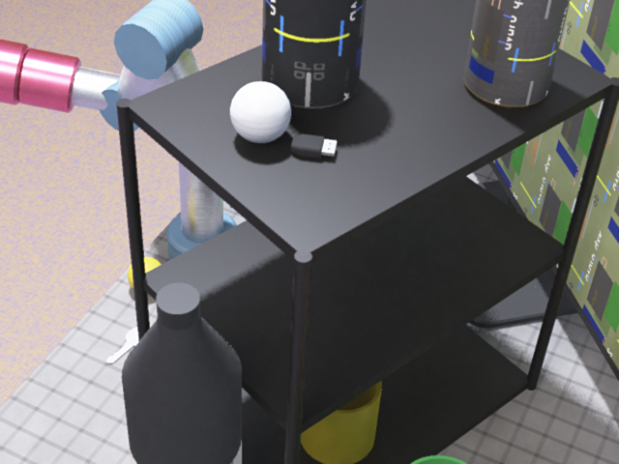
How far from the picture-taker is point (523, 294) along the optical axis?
119.6cm

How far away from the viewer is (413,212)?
1.011 m

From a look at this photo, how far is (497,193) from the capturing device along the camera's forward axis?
131.8cm

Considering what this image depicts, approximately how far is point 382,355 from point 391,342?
0.052 feet

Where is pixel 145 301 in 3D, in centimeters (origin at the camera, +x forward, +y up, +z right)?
(95.2, -6.0, -14.2)

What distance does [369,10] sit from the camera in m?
0.923

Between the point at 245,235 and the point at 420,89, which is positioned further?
the point at 245,235

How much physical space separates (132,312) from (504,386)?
39.4 cm

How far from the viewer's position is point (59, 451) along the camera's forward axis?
3.386 ft

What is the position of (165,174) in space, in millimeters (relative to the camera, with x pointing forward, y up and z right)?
(2771, 145, -361)

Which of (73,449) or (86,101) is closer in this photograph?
(73,449)

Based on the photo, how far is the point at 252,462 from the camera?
3.343 feet

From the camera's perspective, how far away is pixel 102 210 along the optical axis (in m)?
2.663

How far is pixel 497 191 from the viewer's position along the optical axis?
132.1 cm

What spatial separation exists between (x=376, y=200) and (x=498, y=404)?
0.413 metres

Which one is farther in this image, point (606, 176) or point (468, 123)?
point (606, 176)

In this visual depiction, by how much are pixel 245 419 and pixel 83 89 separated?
0.460 meters
